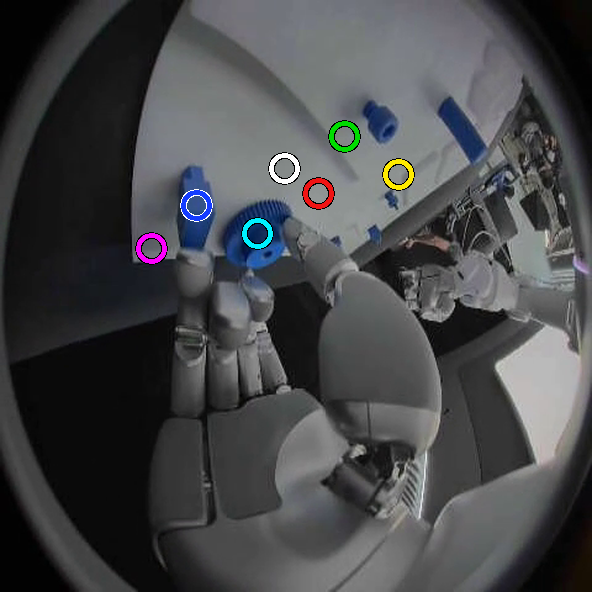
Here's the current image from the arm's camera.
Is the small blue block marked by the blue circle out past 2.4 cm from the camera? yes
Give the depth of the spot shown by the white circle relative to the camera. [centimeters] 9.1 cm
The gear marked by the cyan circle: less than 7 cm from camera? no
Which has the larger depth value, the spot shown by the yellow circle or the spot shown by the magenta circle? the spot shown by the yellow circle
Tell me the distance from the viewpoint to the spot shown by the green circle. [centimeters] 7.2 cm
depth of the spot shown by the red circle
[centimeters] 12.9 cm
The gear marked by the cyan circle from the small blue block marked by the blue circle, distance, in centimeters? 5.9 cm
